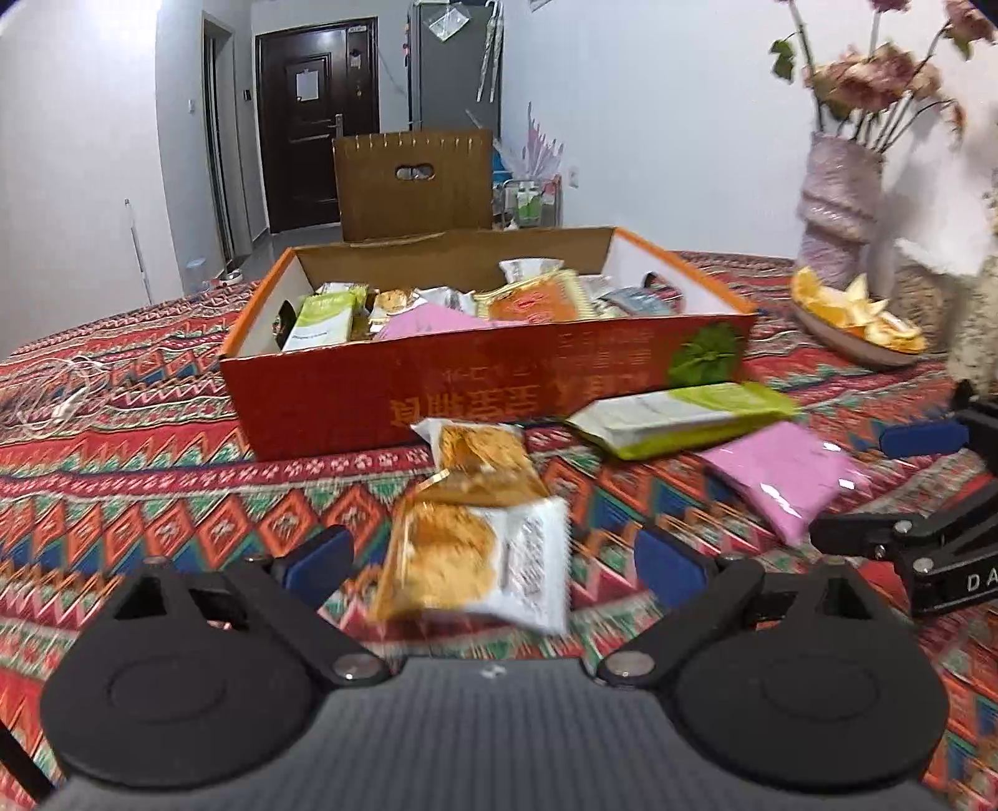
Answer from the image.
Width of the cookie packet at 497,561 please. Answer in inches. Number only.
3.0
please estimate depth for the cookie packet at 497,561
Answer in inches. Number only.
7.3
